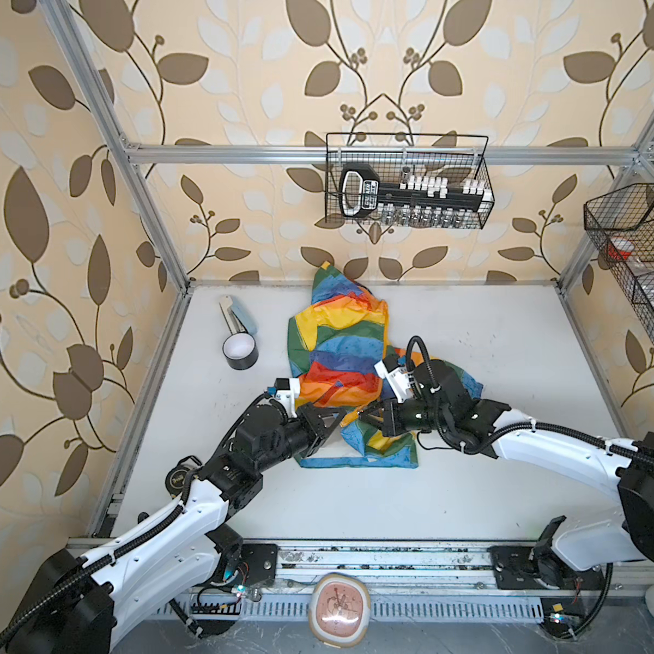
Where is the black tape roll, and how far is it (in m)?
(240, 350), 1.077 m
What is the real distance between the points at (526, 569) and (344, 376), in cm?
52.6
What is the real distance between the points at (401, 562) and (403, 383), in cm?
34.7
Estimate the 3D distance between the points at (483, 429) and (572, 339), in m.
0.66
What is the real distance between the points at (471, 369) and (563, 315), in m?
0.35
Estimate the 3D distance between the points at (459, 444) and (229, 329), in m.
0.70
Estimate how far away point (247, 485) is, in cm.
60.9
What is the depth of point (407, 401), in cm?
74.0
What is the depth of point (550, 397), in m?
0.99
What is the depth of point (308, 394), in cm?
96.5
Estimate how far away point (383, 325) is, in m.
1.08
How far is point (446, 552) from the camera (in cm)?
78.1
